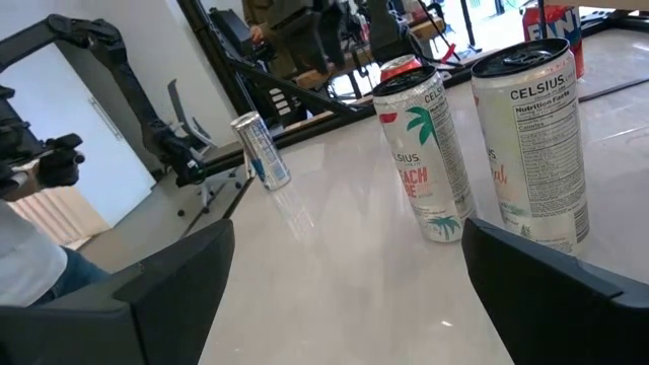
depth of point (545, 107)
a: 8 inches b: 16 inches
a
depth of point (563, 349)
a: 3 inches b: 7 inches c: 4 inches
a
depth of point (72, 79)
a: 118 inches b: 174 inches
a
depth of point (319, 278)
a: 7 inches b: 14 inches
b
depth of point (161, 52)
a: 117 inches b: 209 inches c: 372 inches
a
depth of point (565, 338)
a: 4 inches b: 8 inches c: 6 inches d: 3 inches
d
